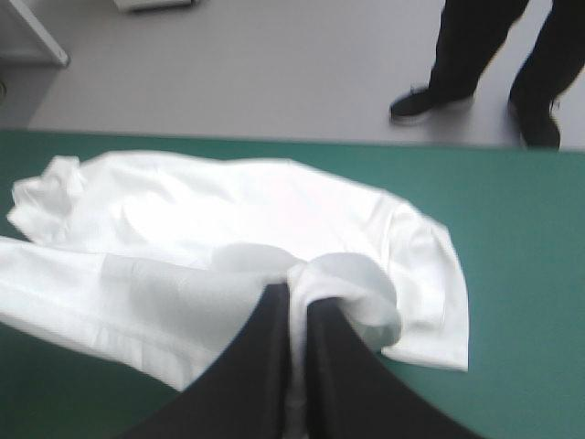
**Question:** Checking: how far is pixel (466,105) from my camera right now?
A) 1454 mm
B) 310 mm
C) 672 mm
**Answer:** A) 1454 mm

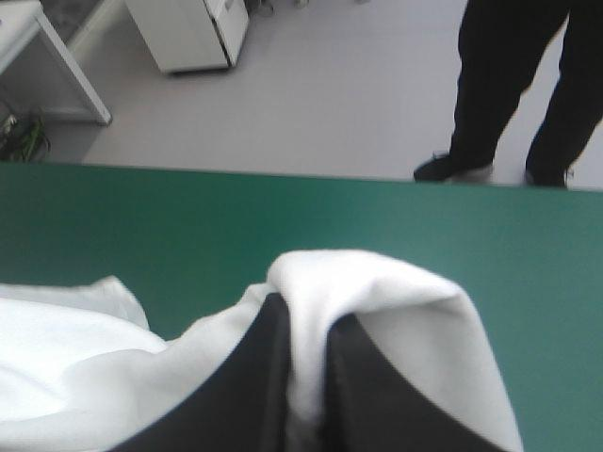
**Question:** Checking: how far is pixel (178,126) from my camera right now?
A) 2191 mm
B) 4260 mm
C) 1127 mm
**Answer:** A) 2191 mm

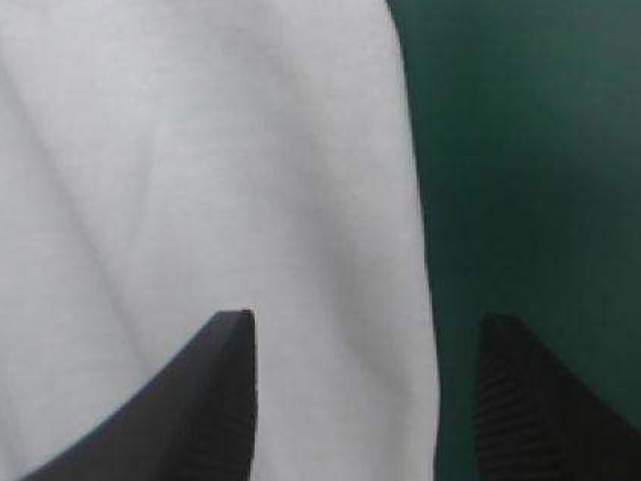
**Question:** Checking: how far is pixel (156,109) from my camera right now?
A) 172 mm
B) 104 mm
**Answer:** A) 172 mm

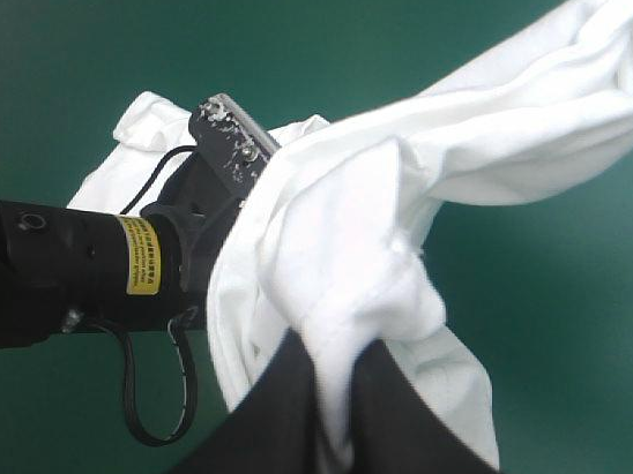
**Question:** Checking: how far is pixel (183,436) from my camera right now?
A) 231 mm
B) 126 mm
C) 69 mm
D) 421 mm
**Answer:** D) 421 mm

